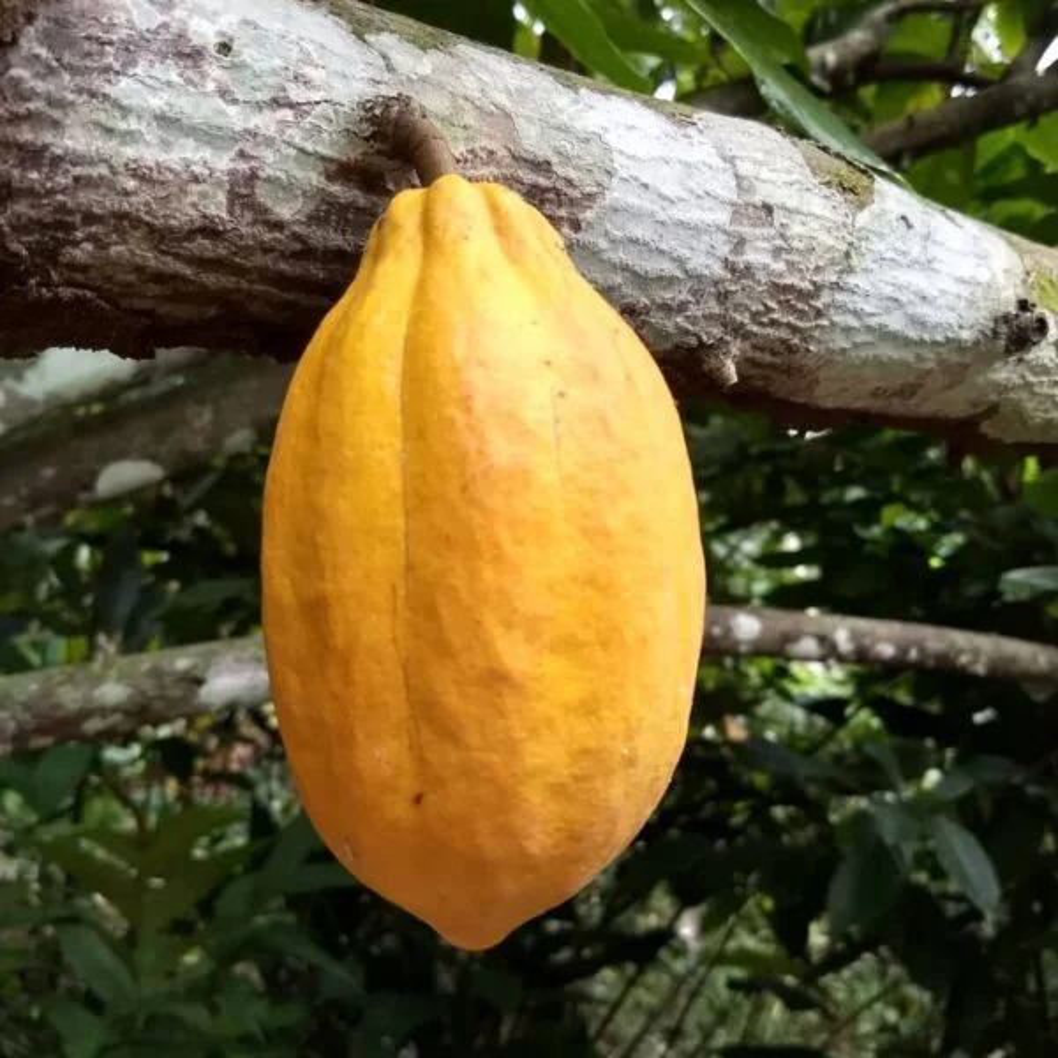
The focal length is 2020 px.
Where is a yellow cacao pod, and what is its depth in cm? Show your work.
Location: (480, 568)
Edges: (469, 182), (485, 944)
Size in pixels = sqrt((485 - 469)^2 + (944 - 182)^2) = 762 px
Actual size: about 16.2 cm
Depth = focal length * actual size / size in pixels = 2020 * 16.2 / 762 = 42.9 cm
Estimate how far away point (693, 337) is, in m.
0.547
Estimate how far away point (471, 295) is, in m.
0.438
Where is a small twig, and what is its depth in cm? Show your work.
Location: (420, 143)
Edges: (395, 104), (441, 175)
Size in pixels = sqrt((441 - 395)^2 + (175 - 104)^2) = 85 px
Actual size: about 2.0 cm
Depth = focal length * actual size / size in pixels = 2020 * 2.0 / 85 = 47.5 cm
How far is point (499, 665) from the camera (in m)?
0.423
